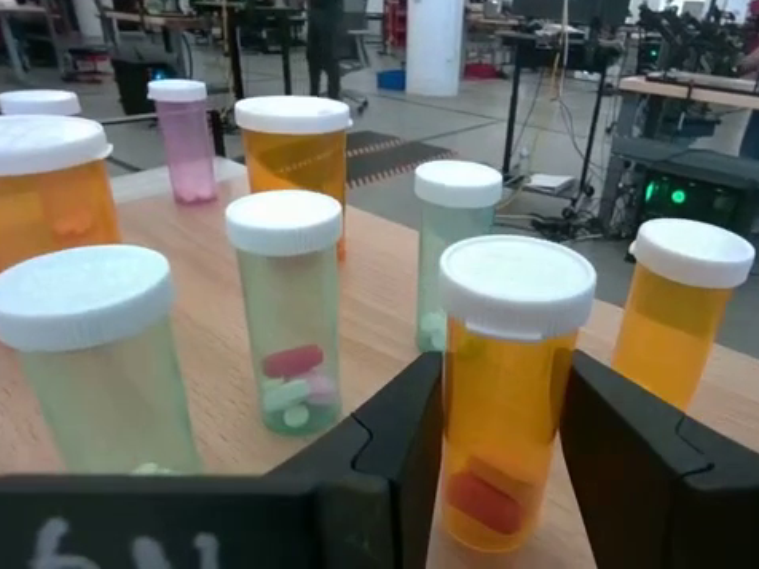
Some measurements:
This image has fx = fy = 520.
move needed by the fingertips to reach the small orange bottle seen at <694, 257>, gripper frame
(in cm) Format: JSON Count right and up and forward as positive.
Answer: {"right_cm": 4.8, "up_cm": 1.8, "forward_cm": 2.2}
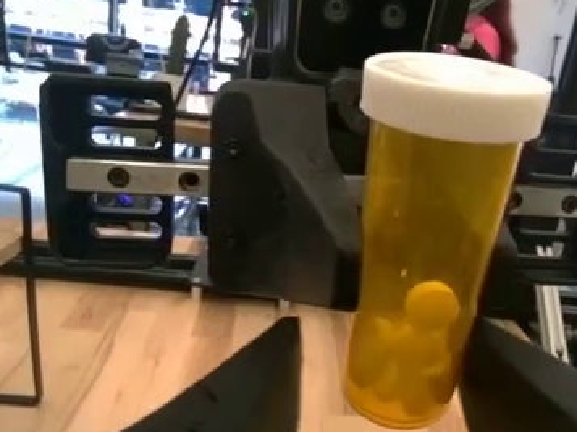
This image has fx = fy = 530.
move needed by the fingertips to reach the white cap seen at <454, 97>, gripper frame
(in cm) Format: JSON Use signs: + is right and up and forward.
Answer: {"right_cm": 0.7, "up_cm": 5.0, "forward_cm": -2.3}
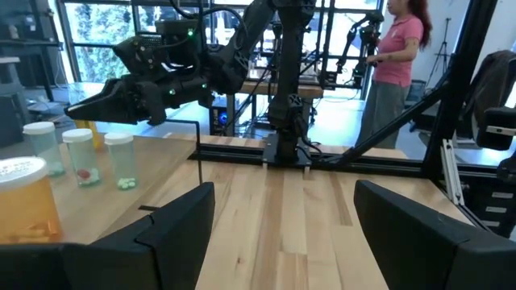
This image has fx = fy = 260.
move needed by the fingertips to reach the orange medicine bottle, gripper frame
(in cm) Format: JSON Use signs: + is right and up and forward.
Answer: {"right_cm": -18.3, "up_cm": -6.0, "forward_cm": 6.6}
